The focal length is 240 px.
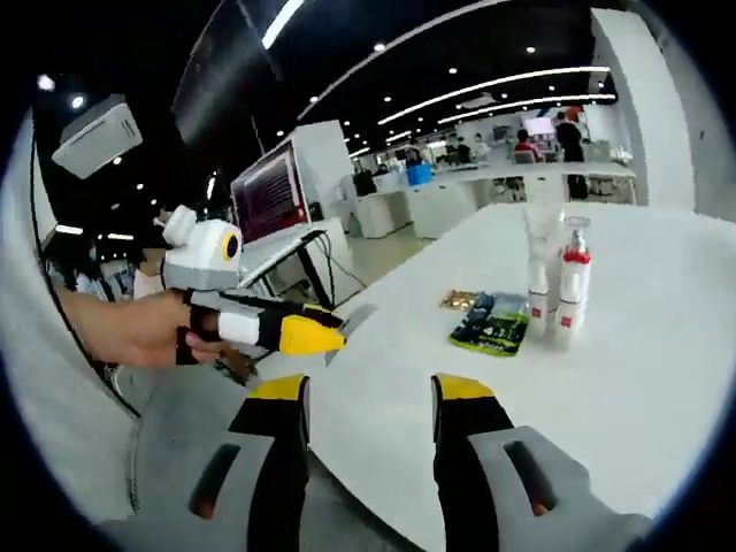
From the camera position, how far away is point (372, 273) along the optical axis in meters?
2.65

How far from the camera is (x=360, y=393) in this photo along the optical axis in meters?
0.31

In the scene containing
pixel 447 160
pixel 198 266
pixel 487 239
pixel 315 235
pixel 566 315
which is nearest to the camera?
pixel 198 266

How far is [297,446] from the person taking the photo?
0.207ft

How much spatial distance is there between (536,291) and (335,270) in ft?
6.45

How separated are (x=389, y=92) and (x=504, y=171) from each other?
2933mm

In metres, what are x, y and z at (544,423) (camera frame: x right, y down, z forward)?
(0.182, 0.159, 0.166)

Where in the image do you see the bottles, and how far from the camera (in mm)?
[554, 288], 248 mm

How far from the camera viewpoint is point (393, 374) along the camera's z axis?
328mm

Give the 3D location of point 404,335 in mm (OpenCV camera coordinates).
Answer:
(58, 110, 405)

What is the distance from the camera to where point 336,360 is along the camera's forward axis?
39.6 centimetres

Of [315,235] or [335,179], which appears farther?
[335,179]

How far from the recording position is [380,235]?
380.7 centimetres

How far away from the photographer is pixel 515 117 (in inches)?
153.25

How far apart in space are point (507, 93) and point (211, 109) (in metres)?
6.30

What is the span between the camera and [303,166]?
159.03 inches

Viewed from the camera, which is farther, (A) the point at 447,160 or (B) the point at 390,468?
(A) the point at 447,160

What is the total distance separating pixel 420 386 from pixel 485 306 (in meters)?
0.19
